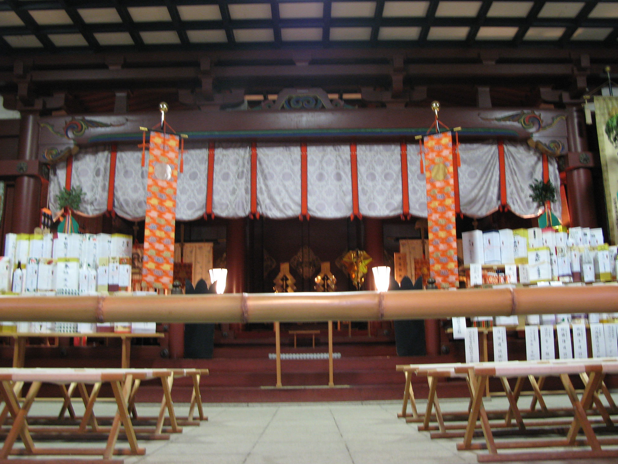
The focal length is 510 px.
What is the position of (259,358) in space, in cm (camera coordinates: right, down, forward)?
(-69, 177, 716)

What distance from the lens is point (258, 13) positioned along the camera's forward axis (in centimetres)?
732

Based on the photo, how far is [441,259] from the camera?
7.13 m

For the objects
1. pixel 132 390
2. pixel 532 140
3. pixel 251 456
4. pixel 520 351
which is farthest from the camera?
pixel 532 140

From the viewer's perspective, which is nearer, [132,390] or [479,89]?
[132,390]

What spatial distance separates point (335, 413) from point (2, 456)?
298cm

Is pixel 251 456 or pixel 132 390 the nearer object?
pixel 251 456

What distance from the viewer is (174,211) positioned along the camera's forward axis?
747 cm

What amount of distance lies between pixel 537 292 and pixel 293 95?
6.51m

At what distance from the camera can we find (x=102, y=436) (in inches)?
134

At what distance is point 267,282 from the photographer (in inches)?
496

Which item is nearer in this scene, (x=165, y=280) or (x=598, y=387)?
(x=598, y=387)

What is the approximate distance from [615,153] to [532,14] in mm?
2440

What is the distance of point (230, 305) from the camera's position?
7.28 ft

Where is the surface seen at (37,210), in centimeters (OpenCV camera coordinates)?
(-422, -34, 791)

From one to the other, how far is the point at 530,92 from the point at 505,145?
1294mm

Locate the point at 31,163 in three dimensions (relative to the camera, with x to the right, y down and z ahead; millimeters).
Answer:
(-4311, -1058, 7903)

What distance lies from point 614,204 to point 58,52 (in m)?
8.85

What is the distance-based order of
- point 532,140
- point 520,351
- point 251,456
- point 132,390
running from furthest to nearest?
point 532,140, point 520,351, point 132,390, point 251,456

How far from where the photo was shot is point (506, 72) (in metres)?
7.99

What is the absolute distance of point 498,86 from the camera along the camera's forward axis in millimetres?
8550

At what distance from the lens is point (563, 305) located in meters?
2.20

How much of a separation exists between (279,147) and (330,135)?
34.2 inches
